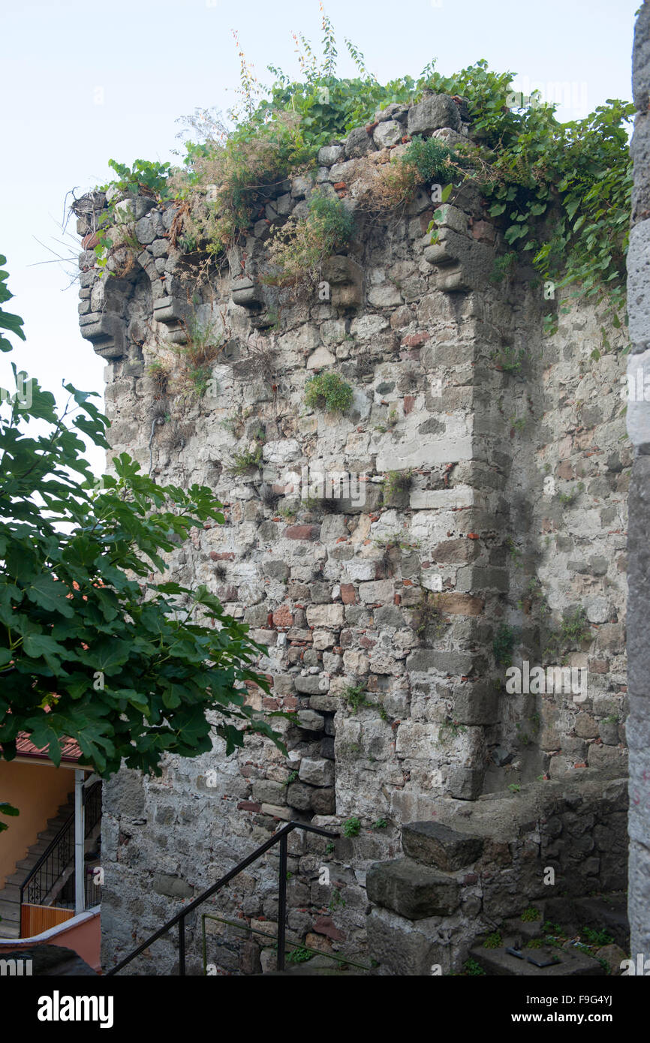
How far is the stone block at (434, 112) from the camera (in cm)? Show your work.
Edge pixels: (407, 114), (460, 114)
Actual size: about 30.1 cm
Size in the image = 460 - 407 = 53 px
Focal length: about 870 px
Distance = focal length * actual size / size in the image = 870 * 30.1 / 53 = 494.1 cm
